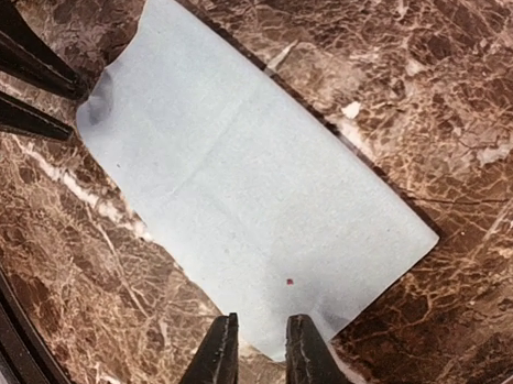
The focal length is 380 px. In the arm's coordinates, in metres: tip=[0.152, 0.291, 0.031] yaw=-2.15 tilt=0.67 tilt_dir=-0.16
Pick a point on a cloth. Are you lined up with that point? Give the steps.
Cloth: pixel (249, 205)
Going straight down, the gripper lands at: (283, 309)
Error right in the image ≈ -0.011 m
Error up in the image ≈ 0.036 m
Image right, in the arm's axes = (cos(yaw), sin(yaw)) = (cos(-2.15), sin(-2.15)) = (-0.547, -0.837)
Image up, in the arm's axes = (-sin(yaw), cos(yaw)) = (0.837, -0.547)
Move = error right × image right + error up × image up = -0.011 × (-0.547, -0.837) + 0.036 × (0.837, -0.547) = (0.036, -0.010) m
New position = tip + move = (0.152, 0.291) + (0.036, -0.010) = (0.188, 0.281) m
Length of the move = √(0.036² + (-0.010)²) = 0.037 m
Lined up (within 0.02 m)? 0.037 ≥ 0.02, so no
